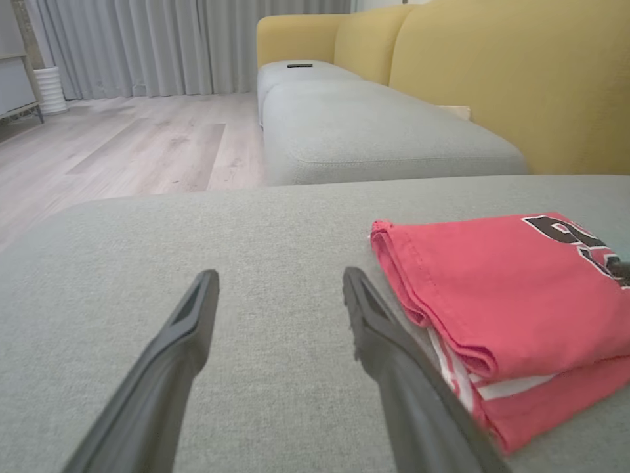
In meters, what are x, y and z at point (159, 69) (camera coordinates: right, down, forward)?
(-1.645, -1.770, 3.262)

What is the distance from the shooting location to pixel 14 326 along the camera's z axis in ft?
0.73

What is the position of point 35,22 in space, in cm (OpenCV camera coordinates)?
(-272.7, -211.4, 280.2)

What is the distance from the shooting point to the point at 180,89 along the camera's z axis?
340.6cm

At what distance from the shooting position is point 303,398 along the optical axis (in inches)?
7.47

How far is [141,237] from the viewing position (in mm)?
329

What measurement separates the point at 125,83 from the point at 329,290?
4026 mm

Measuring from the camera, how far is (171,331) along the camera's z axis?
0.07 m

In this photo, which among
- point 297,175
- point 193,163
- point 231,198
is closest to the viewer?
point 231,198

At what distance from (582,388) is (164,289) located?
29.6 cm

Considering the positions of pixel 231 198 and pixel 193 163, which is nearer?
pixel 231 198

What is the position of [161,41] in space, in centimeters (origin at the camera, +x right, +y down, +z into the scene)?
(-155.8, -200.2, 314.5)

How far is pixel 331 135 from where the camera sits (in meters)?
0.75

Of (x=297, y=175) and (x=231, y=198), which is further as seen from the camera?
(x=297, y=175)

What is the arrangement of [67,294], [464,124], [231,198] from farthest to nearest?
1. [464,124]
2. [231,198]
3. [67,294]

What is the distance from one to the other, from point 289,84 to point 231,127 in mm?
901

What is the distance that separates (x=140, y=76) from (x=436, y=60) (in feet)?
10.77

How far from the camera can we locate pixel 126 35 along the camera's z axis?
3.07 m

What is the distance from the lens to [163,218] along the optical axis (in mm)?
367

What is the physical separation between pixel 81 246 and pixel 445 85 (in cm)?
120.5

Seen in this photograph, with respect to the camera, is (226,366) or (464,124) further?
(464,124)

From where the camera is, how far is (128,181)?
4.568 feet

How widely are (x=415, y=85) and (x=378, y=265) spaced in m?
1.30
